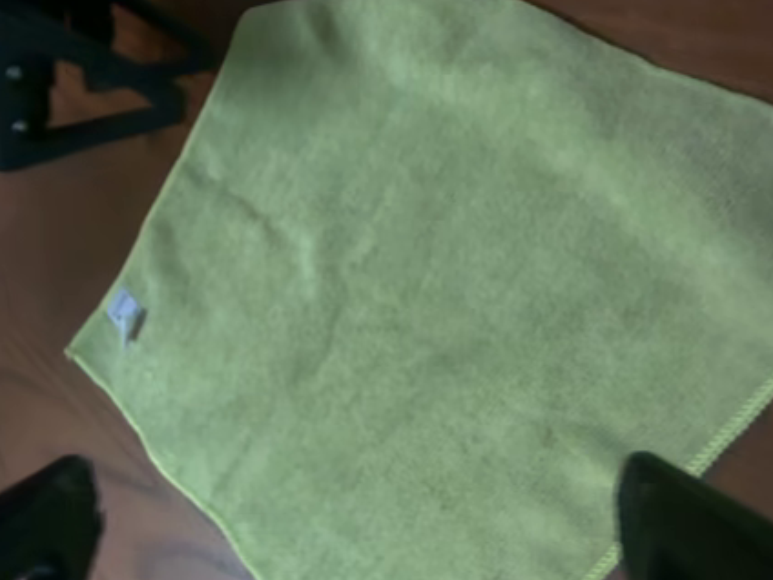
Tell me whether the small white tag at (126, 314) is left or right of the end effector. left
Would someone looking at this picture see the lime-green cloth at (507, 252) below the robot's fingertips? no
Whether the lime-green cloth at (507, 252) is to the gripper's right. yes
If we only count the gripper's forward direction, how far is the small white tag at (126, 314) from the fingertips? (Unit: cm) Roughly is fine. 25 centimeters
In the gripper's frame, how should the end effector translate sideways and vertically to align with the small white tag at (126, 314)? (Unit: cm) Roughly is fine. left 14 centimeters, down 10 centimeters
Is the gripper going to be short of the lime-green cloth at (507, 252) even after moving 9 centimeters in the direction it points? yes
